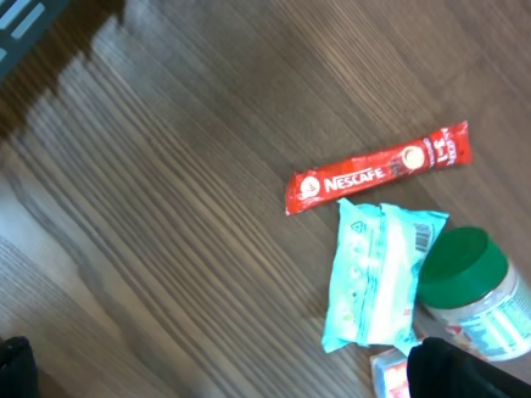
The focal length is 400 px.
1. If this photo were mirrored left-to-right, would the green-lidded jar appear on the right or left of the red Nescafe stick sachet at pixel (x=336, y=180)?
left
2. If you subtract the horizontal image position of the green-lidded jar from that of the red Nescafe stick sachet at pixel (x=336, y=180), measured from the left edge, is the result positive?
no
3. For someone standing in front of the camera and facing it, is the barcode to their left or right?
left
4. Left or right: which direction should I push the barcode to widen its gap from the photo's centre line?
right
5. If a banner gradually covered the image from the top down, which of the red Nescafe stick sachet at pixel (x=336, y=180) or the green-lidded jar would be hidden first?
the red Nescafe stick sachet
